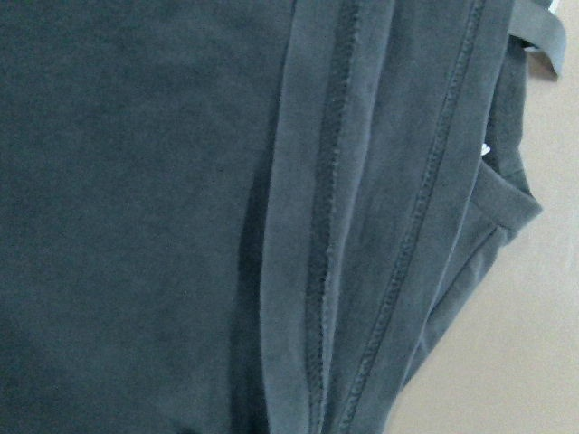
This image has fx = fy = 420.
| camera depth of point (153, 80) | 125 millimeters |
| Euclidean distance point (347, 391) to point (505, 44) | 149 millimeters |
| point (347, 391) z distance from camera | 159 millimeters |
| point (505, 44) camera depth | 166 millimeters |
